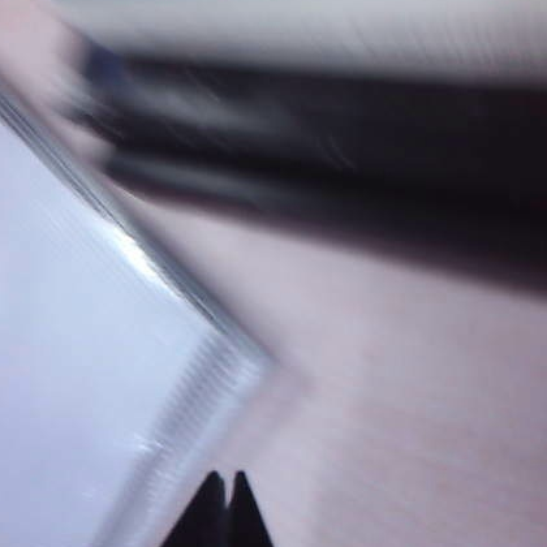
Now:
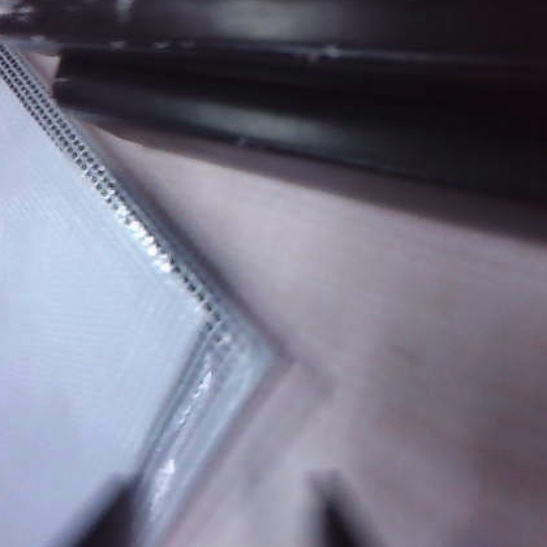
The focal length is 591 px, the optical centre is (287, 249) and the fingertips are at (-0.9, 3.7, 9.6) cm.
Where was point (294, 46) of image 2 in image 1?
[320, 154]
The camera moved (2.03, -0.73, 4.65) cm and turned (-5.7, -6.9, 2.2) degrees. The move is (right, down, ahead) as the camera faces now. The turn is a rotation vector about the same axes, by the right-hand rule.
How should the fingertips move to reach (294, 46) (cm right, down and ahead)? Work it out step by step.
In image 1: (320, 154)
Lens distortion: small
With the camera's turn undone = (320, 154) rotated by (5.7, 6.9, -2.2) degrees = (389, 88)
Shift in x = 389 − 294 = 95 px
Pixels from centre = 389 − 287 = 102 px
Depth = (focal length × move right − pixels from centre × move ahead) ÷ shift = (591 × 2.03 − 102 × 4.65) ÷ 95 = (1199.73 − 474.3) ÷ 95 = 725.43 ÷ 95 = 7.6 cm
Right of the camera = (x − centre x) × depth ÷ focal length = (294 − 287) × 7.6 ÷ 591 = 0.1 cm
Down from the camera = (y − centre y) × depth ÷ focal length = (46 − 249) × 7.6 ÷ 591 = -2.6 cm
Offset = (right, down, depth) − fingertips = (0.1, -2.6, 7.6) − (-0.9, 3.7, 9.6) = (1.0, -6.3, -2.0) cm
Between the fingers? no
